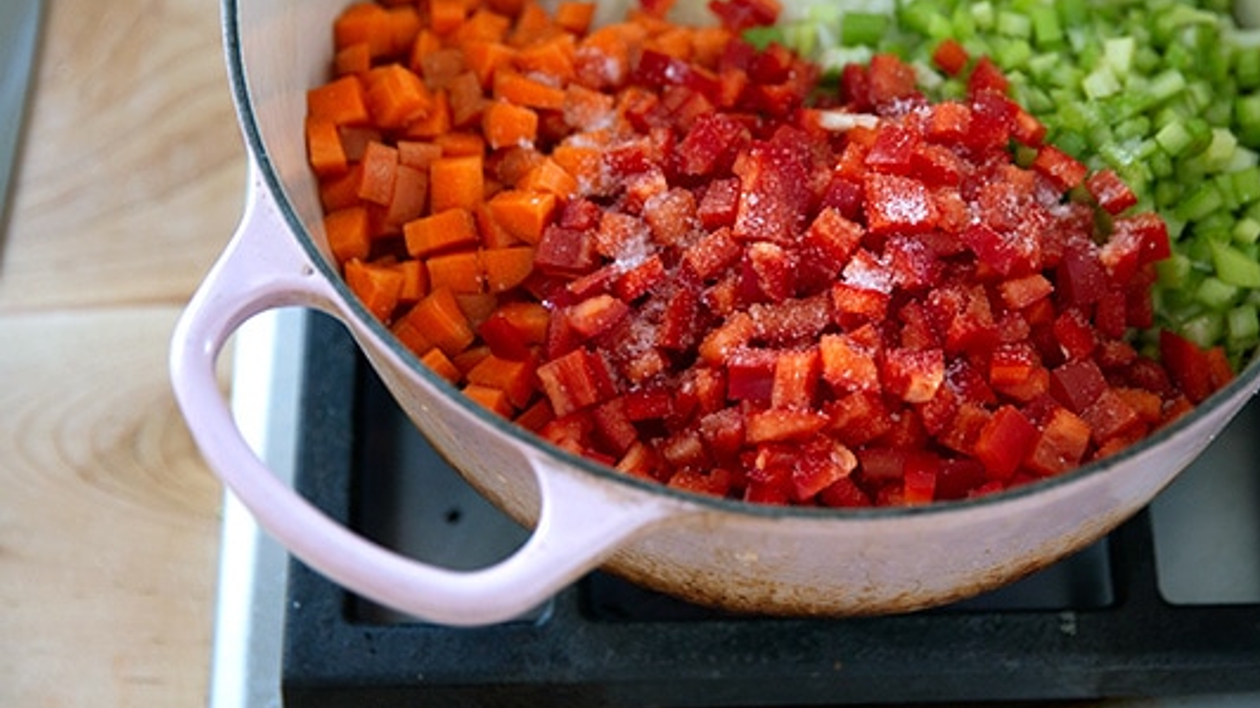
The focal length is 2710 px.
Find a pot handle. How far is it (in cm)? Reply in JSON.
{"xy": [316, 531], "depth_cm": 55.2}
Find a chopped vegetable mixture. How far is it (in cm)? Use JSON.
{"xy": [811, 155], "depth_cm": 68.5}
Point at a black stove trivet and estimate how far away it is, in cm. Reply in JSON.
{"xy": [879, 652], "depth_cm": 65.9}
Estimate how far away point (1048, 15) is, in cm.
72.9
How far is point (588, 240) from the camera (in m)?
0.670
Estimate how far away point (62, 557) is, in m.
0.702
